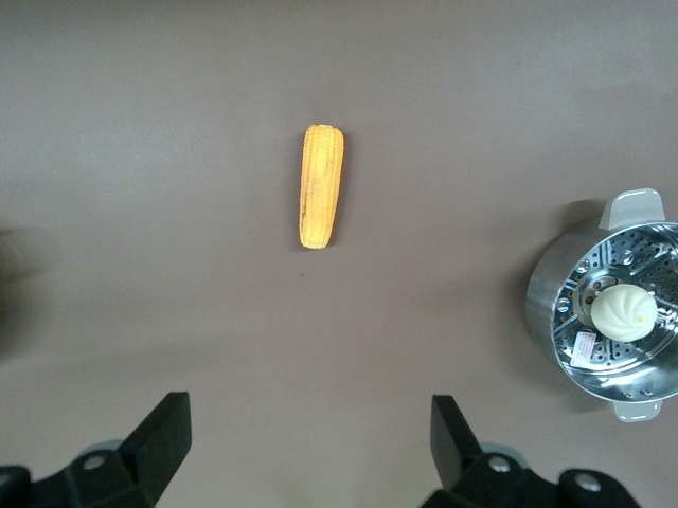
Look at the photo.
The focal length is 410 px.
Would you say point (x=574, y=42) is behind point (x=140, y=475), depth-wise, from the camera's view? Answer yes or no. yes
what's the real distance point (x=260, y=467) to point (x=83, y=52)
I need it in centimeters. 64 centimetres or so.
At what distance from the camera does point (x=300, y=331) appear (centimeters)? Estimated at 60 centimetres.
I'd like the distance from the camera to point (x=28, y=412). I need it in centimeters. Approximately 62 centimetres.
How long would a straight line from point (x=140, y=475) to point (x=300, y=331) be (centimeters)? They're about 48 centimetres apart.
